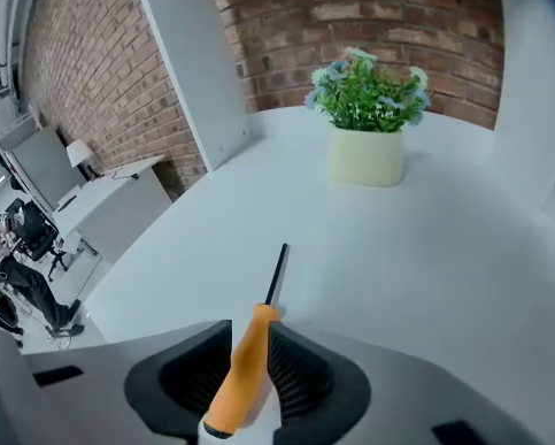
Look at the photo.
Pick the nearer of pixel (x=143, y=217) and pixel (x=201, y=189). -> pixel (x=201, y=189)
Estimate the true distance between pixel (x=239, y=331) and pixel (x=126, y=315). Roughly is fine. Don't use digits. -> one hundred forty millimetres
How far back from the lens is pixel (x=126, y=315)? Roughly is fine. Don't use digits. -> one hundred thirty-four millimetres
